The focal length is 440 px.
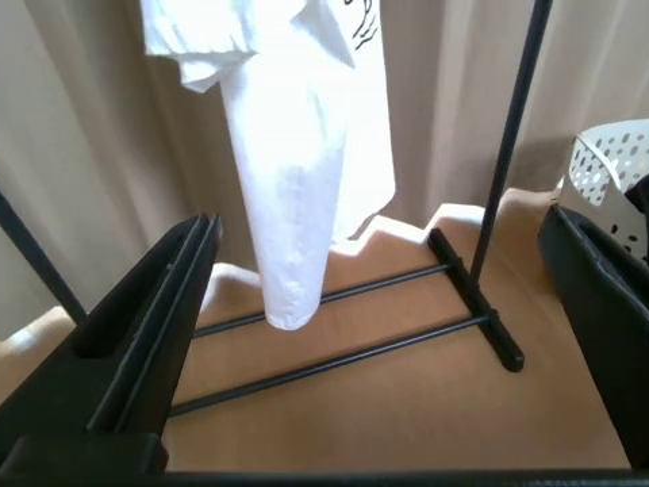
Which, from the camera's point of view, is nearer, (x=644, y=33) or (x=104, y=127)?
(x=104, y=127)

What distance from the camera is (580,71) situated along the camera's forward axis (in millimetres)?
972

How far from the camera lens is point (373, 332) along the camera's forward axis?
38.18 inches

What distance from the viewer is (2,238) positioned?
88.2 centimetres

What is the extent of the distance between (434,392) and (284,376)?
0.983ft

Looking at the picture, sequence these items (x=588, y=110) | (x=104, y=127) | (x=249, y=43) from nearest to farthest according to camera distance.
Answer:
(x=249, y=43)
(x=104, y=127)
(x=588, y=110)

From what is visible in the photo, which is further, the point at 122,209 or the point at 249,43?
the point at 122,209

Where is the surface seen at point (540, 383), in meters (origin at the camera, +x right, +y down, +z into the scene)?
(0.427, 0.277, 0.850)

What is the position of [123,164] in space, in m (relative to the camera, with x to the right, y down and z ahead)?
(-0.361, -0.143, 0.817)

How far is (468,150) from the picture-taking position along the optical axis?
1066 millimetres

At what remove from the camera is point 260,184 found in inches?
18.31

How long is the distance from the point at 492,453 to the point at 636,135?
0.74 meters

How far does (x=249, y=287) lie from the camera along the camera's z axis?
109.3 centimetres

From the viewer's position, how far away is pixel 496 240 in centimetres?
114.5

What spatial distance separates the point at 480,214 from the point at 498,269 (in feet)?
0.64

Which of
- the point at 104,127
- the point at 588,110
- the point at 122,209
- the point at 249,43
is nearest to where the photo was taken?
the point at 249,43

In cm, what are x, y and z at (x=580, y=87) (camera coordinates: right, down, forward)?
(60.2, -36.7, 100.4)

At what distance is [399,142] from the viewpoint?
991 millimetres

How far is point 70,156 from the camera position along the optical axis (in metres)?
0.81

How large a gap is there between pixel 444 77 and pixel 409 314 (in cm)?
51.2

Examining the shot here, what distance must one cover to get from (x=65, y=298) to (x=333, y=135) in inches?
20.01

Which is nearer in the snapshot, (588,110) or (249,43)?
(249,43)

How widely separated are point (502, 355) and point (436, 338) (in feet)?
0.45
